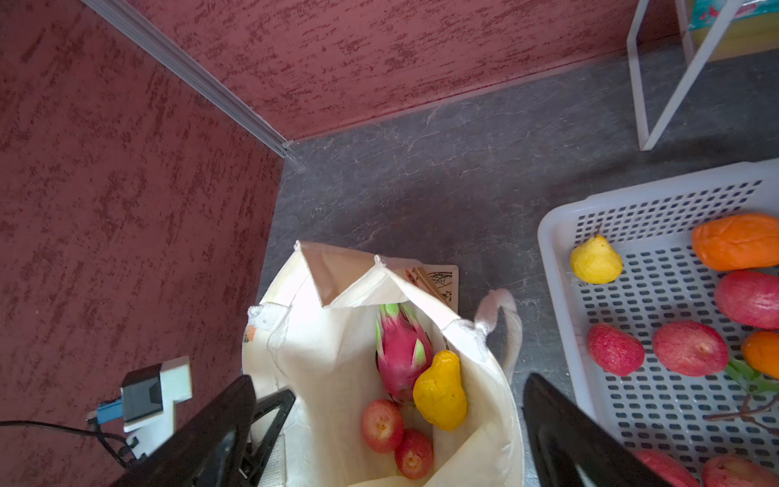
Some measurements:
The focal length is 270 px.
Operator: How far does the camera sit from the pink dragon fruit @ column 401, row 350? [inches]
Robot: Roughly 15.2 inches from the viewpoint.
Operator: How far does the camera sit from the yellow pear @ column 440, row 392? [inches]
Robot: Roughly 13.4 inches from the viewpoint.
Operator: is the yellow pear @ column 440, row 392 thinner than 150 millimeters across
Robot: yes
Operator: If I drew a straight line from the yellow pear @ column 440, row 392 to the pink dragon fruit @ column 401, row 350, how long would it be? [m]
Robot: About 0.073 meters, straight-line.
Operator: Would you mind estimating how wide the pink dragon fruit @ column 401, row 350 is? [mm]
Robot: roughly 81 millimeters
